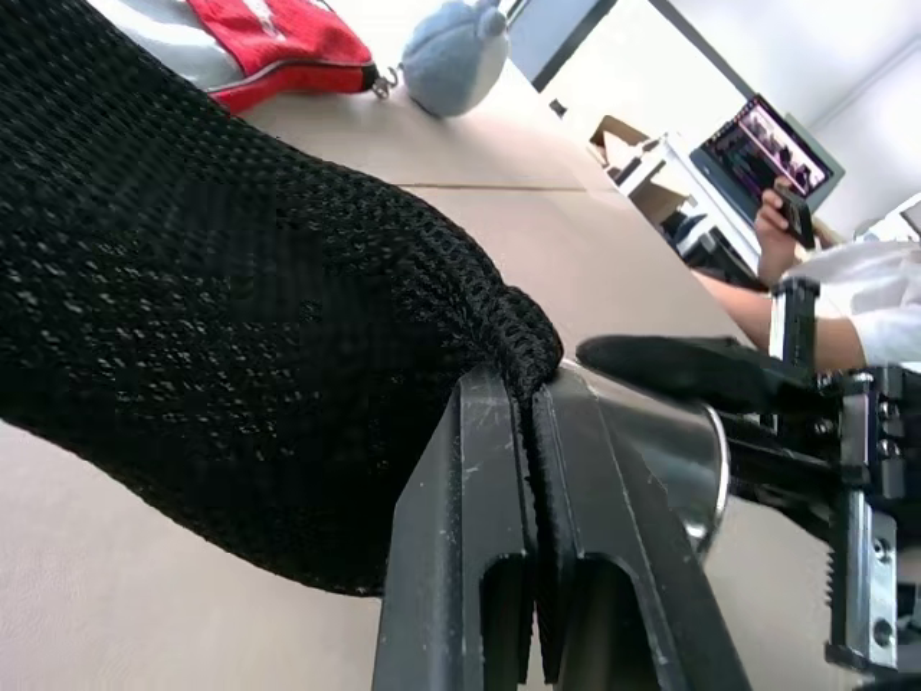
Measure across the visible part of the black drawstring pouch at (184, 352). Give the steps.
Real size ≈ 7.8 cm
Opposite edges: (112, 476), (302, 153)
Size in the image = √((302 − 112)² + (476 − 153)²) = 375 px
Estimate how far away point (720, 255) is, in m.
1.092
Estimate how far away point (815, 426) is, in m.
0.154
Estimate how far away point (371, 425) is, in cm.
10.0
